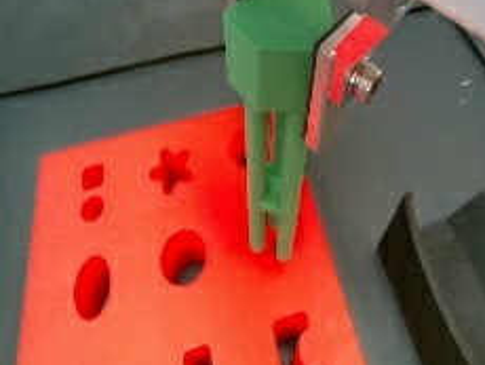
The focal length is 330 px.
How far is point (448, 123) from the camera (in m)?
0.388
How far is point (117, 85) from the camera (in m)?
0.407
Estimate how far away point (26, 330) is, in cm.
22.9
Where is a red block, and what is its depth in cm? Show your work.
Location: (148, 302)
Edges: (30, 267), (334, 267)
Size in pixels = 334 - 30 = 304 px
Real size ≈ 23.2 cm
Depth = focal length * real size / size in pixels = 330 * 23.2 / 304 = 25.2 cm
